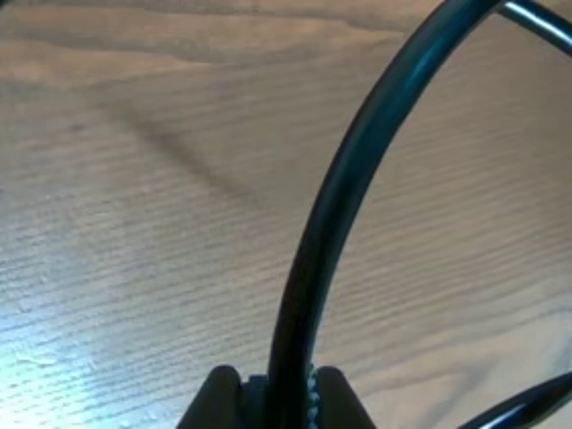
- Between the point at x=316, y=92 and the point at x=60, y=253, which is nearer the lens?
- the point at x=60, y=253
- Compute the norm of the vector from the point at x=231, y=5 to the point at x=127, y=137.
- 7.4 centimeters
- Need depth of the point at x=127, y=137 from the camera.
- 26.9 centimeters
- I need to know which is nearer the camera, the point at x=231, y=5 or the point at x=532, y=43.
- the point at x=231, y=5
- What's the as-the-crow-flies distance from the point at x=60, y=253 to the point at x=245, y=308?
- 8.4 centimeters
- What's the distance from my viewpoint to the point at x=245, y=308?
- 29.9 centimeters
